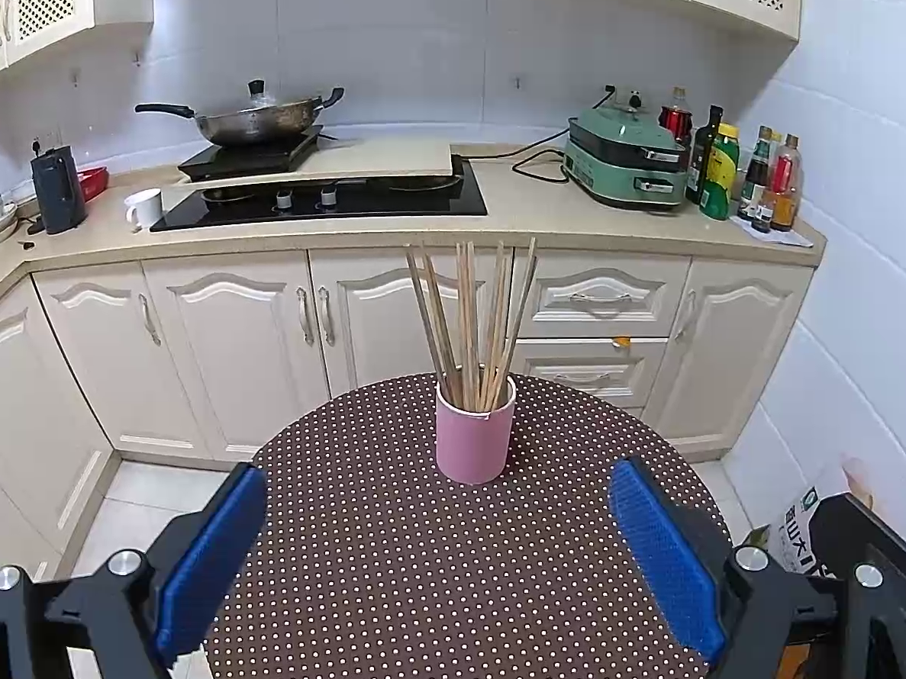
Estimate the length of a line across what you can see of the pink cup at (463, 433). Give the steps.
Real size ~ 7.6 cm
Edge pixels: (435, 433), (511, 433)
Apparent size = 511 - 435 = 76 px
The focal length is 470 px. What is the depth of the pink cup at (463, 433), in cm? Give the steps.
Distance from the camera = focal length * real size / apparent size = 470 * 7.6 / 76 = 47.0 cm
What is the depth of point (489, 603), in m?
0.374
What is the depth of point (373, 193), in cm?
99.1
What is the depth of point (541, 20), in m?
1.058
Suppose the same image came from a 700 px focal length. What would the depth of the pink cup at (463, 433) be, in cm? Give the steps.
Distance from the camera = focal length * real size / apparent size = 700 * 7.6 / 76 = 70.0 cm
